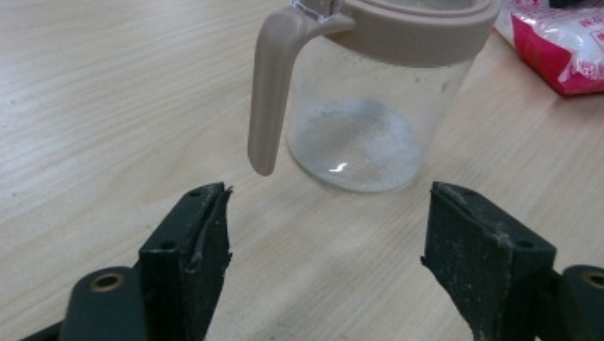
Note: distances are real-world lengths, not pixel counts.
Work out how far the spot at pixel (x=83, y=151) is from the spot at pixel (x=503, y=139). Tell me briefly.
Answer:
About 9.8 inches.
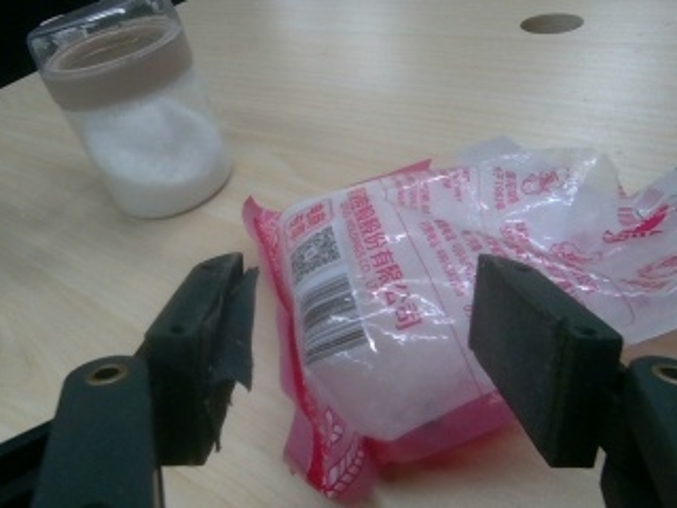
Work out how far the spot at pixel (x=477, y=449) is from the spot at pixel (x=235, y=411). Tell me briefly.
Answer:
About 3.5 inches.
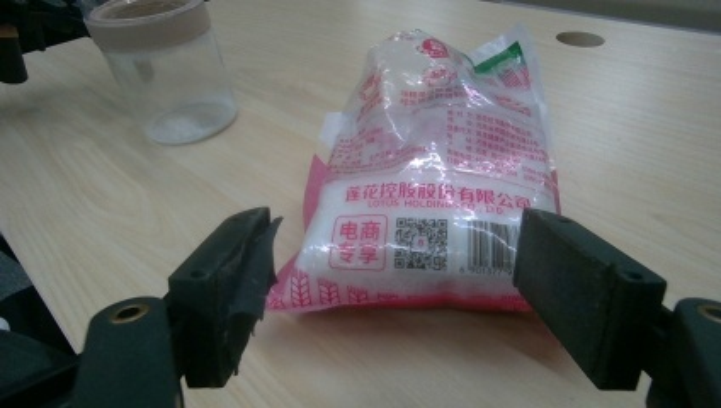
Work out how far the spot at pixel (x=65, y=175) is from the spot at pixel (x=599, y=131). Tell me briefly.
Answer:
About 16.3 inches.
